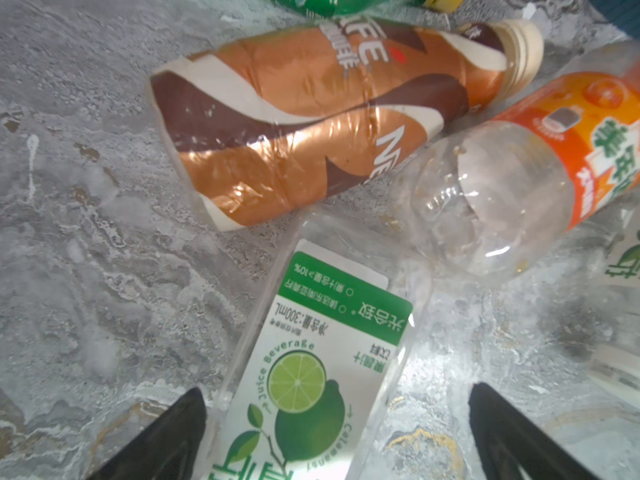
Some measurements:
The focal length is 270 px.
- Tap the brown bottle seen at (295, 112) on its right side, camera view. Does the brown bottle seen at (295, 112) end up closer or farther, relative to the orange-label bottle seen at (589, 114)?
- Farther
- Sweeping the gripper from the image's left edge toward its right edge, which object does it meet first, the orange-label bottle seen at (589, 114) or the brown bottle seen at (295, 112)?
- The brown bottle
